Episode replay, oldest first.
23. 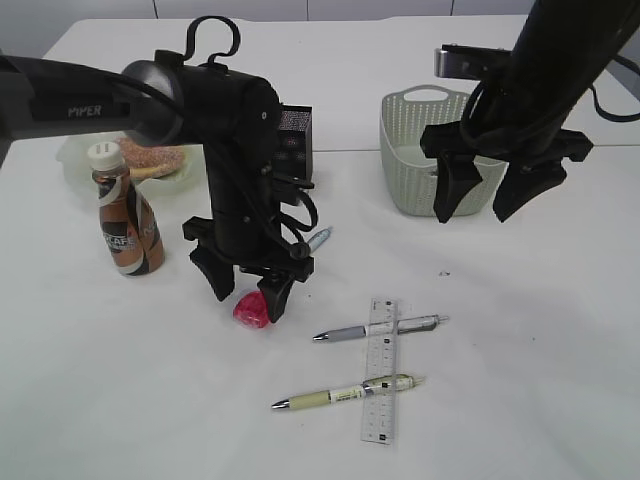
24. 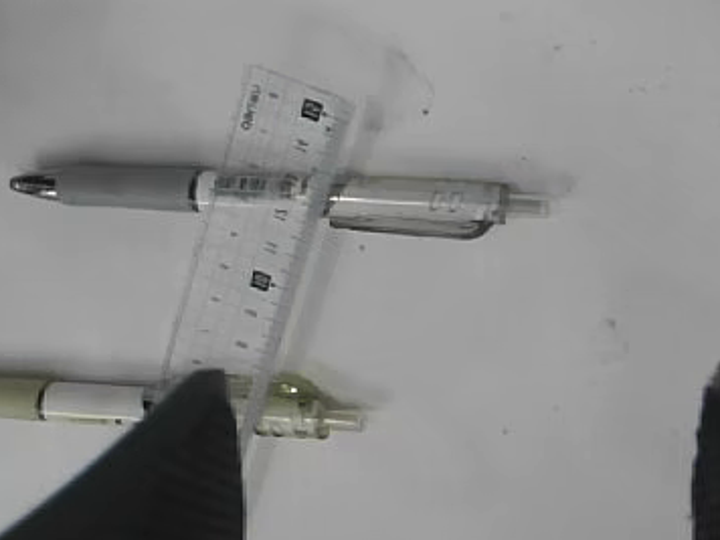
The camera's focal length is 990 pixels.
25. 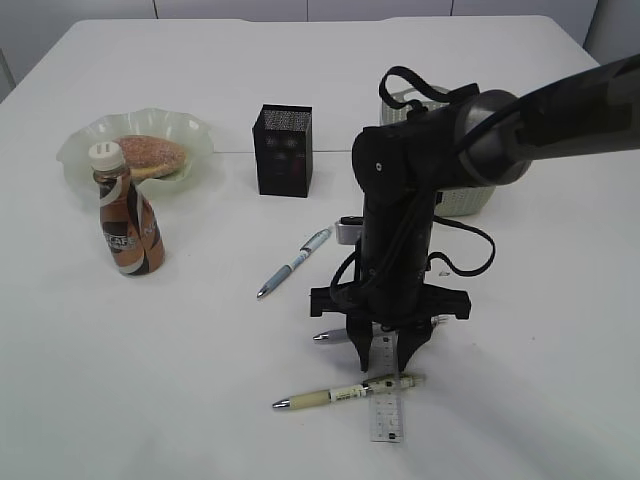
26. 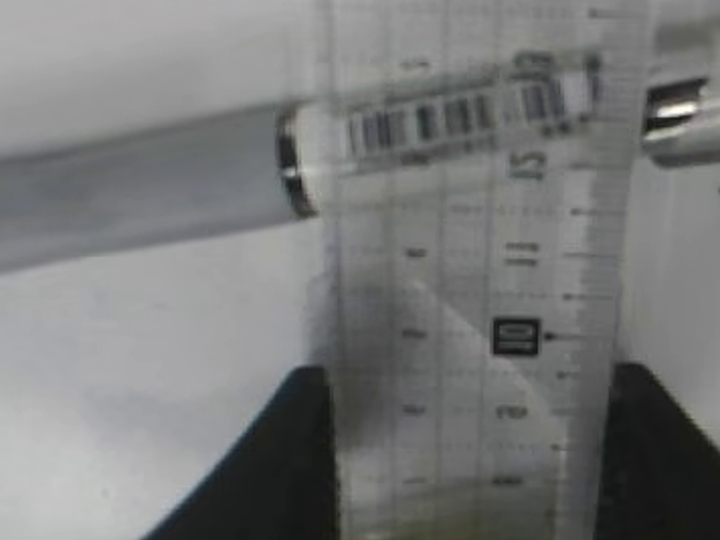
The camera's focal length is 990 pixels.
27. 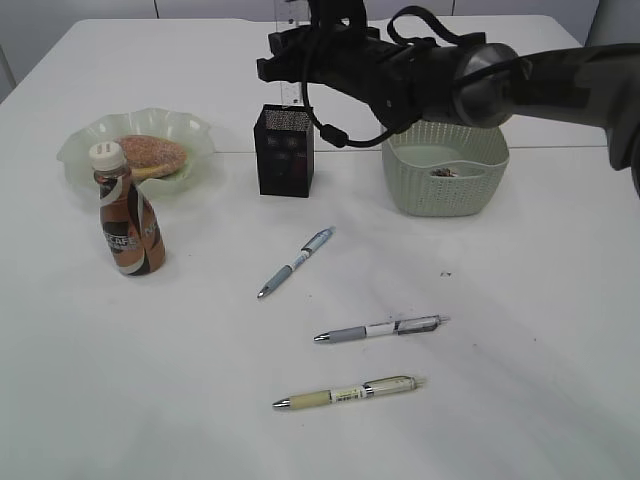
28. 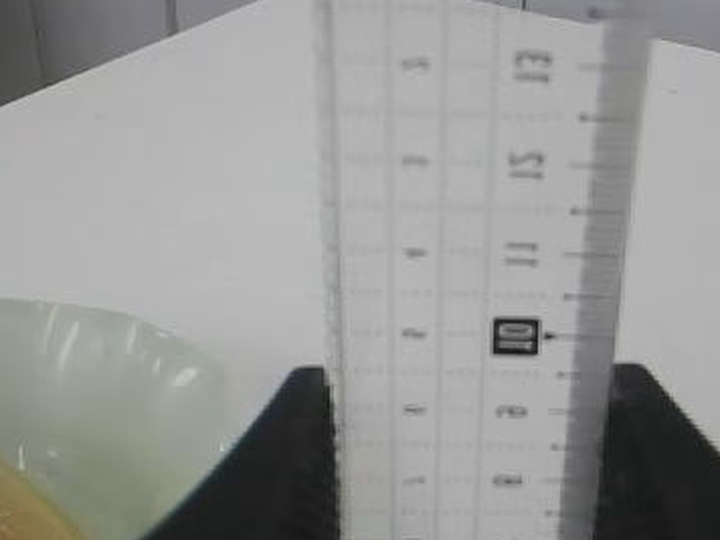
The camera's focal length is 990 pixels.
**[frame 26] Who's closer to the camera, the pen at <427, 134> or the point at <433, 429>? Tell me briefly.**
It looks like the pen at <427, 134> is nearer.

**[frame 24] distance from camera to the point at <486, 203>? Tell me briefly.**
0.254m or so.

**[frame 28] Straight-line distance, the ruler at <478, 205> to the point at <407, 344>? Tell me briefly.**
I'd say 0.019m.

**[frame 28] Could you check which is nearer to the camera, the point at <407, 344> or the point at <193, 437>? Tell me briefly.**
The point at <407, 344> is closer.

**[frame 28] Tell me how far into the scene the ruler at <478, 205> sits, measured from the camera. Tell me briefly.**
I'd say 0.096m.

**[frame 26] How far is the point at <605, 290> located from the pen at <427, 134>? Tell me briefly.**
approx 0.029m

